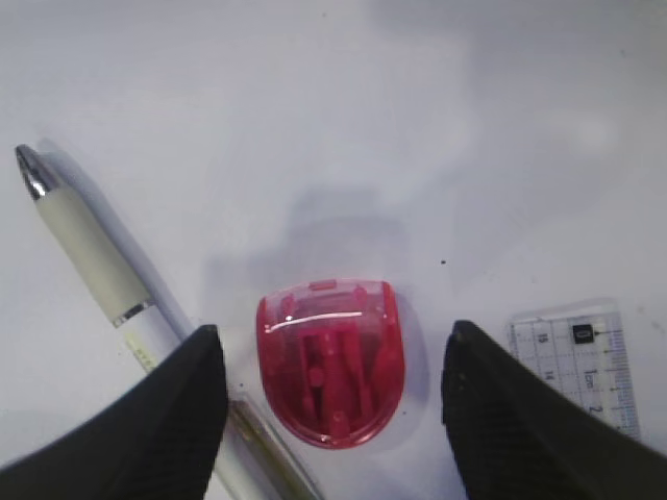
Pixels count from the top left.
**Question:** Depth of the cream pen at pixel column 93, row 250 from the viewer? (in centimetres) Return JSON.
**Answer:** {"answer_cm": 13.7}

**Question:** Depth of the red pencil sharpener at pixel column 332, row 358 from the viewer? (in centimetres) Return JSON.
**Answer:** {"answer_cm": 13.1}

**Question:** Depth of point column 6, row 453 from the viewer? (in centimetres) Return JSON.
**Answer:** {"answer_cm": 14.9}

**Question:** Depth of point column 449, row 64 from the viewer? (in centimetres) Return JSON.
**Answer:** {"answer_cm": 14.3}

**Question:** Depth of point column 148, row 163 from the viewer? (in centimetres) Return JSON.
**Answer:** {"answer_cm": 14.6}

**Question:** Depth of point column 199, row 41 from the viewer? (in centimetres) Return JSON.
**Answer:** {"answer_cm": 14.5}

